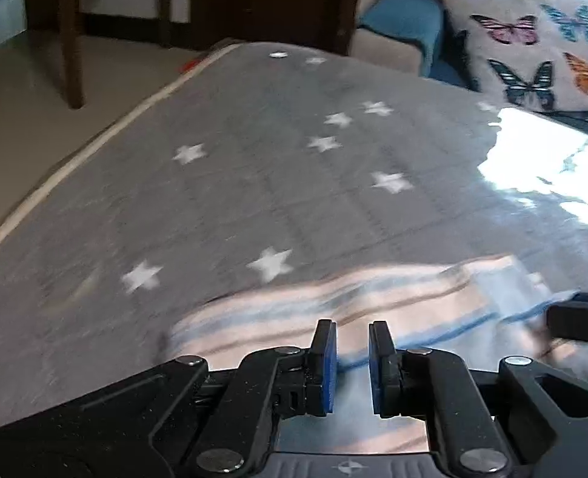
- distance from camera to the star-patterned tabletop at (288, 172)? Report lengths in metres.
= 0.331
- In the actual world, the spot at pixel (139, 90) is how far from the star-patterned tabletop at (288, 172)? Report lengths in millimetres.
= 1741
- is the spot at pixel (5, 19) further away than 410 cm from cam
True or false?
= false
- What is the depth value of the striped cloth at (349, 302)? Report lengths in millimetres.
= 206
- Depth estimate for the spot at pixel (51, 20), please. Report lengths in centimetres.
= 231.3
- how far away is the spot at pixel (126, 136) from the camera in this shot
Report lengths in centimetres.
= 35.1
